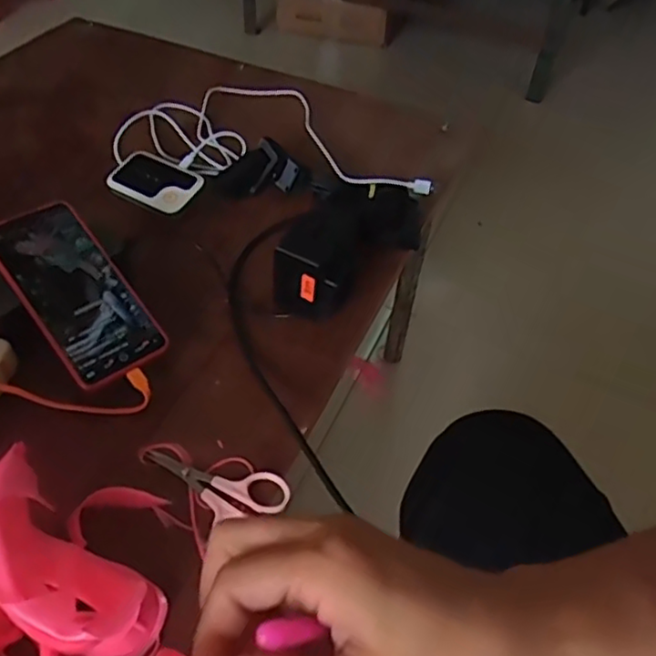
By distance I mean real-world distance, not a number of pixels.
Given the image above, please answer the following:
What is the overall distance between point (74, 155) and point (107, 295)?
0.281 meters

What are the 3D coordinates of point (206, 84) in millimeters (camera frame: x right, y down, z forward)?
(-151, -303, 819)

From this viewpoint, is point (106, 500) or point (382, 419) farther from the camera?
point (382, 419)

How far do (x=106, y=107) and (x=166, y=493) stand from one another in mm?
534

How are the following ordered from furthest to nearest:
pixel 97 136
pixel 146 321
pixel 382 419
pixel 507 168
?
pixel 382 419 > pixel 507 168 > pixel 97 136 > pixel 146 321

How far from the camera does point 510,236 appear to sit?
1145 millimetres

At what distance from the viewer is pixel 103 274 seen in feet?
1.786

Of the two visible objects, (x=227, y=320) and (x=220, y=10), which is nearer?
(x=227, y=320)

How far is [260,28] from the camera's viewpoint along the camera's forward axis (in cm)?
184.6

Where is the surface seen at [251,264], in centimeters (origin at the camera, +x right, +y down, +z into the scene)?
(-7.2, -6.0, 62.4)

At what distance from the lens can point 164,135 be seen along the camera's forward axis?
75.3 cm

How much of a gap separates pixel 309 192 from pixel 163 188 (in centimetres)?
14.9

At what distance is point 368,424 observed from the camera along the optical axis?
3.661 ft

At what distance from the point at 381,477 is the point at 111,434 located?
26.22 inches

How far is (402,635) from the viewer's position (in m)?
0.227

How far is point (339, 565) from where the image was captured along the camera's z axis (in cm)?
23.0

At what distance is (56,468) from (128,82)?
541 mm

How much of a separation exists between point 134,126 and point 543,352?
34.97 inches

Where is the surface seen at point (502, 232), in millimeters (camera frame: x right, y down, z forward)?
(301, -164, 1138)

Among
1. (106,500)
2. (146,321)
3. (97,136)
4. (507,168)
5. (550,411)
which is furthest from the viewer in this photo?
(550,411)

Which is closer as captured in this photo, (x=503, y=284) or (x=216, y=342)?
(x=216, y=342)

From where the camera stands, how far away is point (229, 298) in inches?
23.64

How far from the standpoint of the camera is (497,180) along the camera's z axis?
1.052 meters
